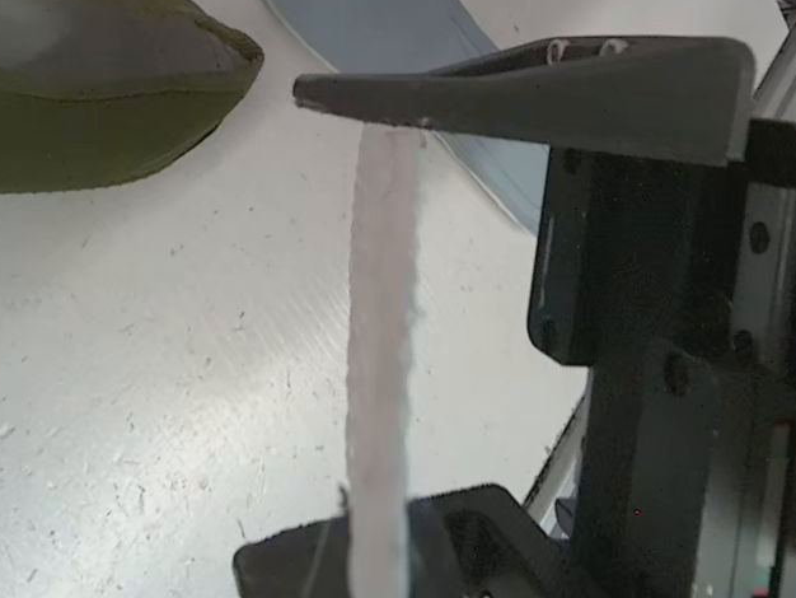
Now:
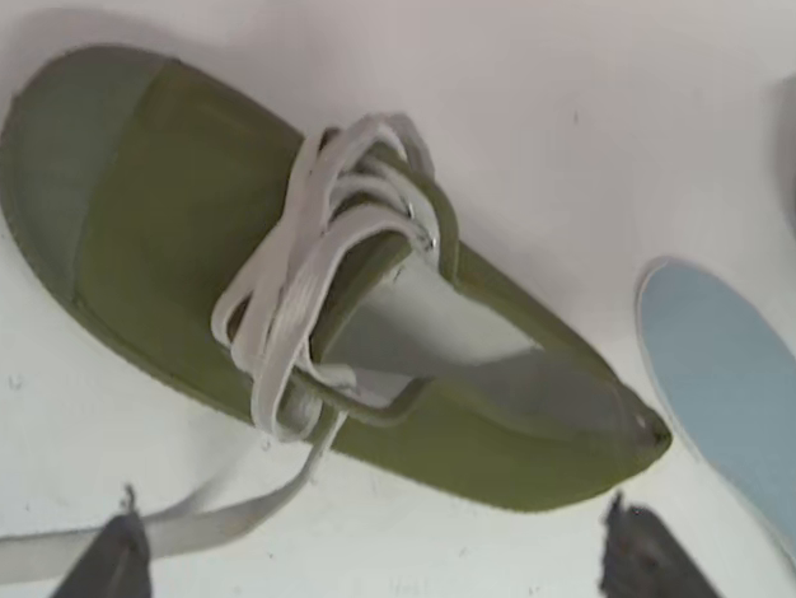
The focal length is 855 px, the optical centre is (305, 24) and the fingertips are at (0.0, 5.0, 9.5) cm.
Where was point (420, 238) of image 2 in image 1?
out of view
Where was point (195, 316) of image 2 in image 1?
out of view
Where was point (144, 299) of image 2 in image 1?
out of view
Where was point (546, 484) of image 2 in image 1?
[145, 141]
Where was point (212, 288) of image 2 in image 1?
out of view
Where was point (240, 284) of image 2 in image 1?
out of view
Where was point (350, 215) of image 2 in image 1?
out of view
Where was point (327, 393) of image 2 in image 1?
out of view
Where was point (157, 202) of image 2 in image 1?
out of view
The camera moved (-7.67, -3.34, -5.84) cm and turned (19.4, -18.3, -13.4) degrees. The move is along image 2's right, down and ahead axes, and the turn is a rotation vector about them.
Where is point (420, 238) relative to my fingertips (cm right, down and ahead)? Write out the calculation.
Match in image 1: out of view, so can't triangulate
Estimated depth ≈ 27.0 cm
Right of the camera ≈ 3.6 cm
Down from the camera ≈ 6.3 cm
Offset = (right, down, depth) - fingertips = (3.6, 6.3, 27.0) - (0.0, 5.0, 9.5) = (3.6, 1.3, 17.5) cm
Between the fingers? no
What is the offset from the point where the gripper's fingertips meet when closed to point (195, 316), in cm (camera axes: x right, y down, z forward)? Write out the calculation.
Match in image 1: out of view, so can't triangulate
Estimated depth ≈ 29.0 cm
Right of the camera ≈ -3.8 cm
Down from the camera ≈ 9.3 cm
Offset = (right, down, depth) - fingertips = (-3.8, 9.3, 29.0) - (0.0, 5.0, 9.5) = (-3.8, 4.3, 19.5) cm
Between the fingers? no
